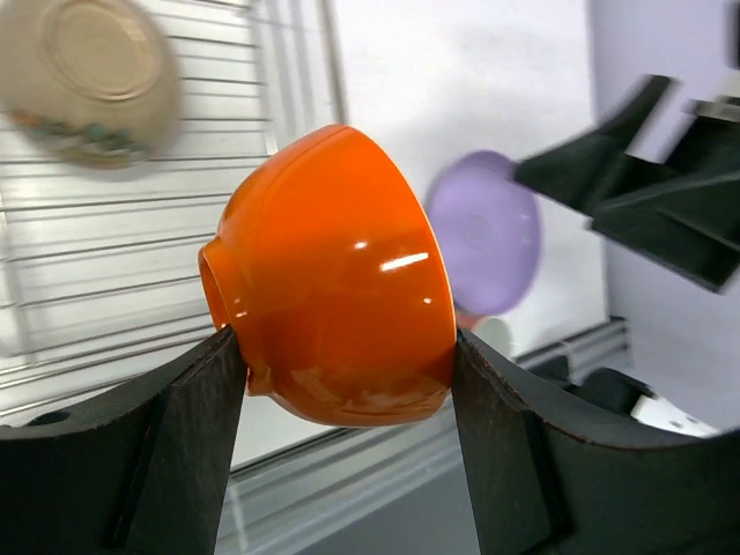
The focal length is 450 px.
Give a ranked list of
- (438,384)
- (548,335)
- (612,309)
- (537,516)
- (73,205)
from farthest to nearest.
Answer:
(612,309), (548,335), (73,205), (438,384), (537,516)

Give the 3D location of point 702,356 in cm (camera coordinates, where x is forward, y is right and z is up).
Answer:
(69.5, 51.9, -11.8)

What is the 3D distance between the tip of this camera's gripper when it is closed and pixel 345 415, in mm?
26

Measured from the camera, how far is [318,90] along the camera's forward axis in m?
0.43

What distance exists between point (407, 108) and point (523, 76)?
0.727 feet

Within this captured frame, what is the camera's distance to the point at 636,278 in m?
0.75

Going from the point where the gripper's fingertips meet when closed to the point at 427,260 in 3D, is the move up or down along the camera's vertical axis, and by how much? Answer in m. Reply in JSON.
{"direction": "up", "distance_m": 0.023}

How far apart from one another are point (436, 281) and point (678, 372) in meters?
0.79

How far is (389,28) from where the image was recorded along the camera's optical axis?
1.578ft

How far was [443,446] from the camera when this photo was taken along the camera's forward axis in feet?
1.76

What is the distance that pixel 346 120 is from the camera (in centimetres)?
45.3

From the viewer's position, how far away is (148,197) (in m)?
0.35

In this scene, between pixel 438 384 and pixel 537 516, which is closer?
pixel 537 516

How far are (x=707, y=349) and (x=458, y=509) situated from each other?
465mm

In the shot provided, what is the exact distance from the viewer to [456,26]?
1.763 ft

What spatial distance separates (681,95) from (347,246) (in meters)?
0.75

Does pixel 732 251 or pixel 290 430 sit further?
pixel 290 430

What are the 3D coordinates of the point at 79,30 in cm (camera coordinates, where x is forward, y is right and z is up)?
(24.7, -15.9, 13.8)

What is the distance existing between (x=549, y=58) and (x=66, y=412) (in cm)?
73.5

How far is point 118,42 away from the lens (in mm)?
258

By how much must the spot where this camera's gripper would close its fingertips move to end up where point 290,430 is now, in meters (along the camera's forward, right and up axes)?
(0.276, -0.067, -0.124)

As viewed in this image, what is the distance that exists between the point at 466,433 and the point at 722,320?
73.6 centimetres

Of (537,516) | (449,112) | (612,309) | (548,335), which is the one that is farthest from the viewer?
(612,309)

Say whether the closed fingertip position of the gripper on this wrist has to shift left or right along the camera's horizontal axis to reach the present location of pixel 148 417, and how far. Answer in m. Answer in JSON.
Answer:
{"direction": "left", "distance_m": 0.033}

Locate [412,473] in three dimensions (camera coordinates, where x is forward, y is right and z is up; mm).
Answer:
(509, 49, -218)

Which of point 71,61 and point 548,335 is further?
point 548,335

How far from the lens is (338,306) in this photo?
0.12 meters
